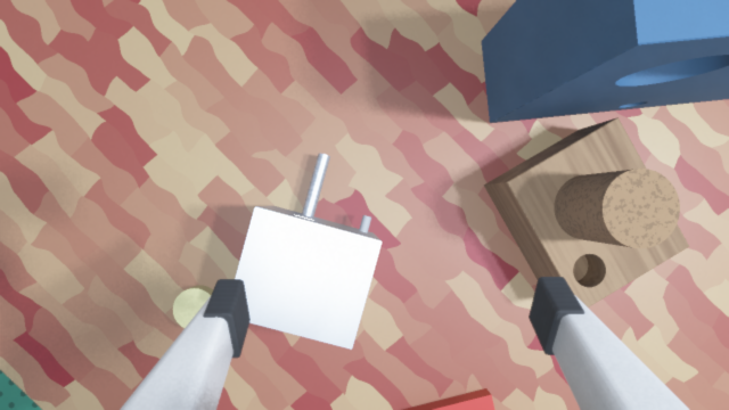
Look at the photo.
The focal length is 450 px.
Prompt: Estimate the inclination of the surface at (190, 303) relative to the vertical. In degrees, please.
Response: 90°

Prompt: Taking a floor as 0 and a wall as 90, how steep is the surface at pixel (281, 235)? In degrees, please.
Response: 0°

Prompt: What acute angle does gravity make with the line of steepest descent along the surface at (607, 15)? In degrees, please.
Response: 0°

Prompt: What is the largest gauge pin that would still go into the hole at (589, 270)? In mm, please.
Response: 21 millimeters

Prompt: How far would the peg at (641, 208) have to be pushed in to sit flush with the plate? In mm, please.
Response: 53 millimeters

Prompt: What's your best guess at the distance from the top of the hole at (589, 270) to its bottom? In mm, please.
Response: 21 millimeters

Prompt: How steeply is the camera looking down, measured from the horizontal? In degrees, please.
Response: 87°

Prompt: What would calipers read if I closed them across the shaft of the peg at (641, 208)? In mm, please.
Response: 41 millimeters

